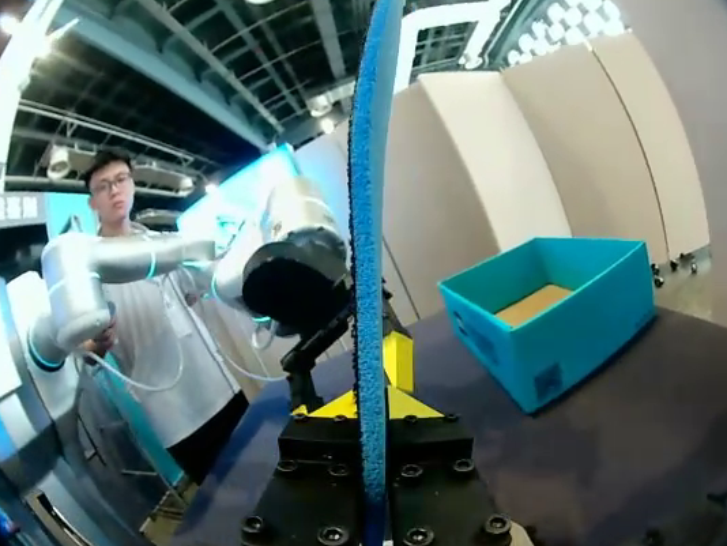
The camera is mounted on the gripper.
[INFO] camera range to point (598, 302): 29 cm
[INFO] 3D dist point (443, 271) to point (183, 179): 649 cm
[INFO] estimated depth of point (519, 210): 159 cm
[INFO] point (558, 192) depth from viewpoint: 168 cm
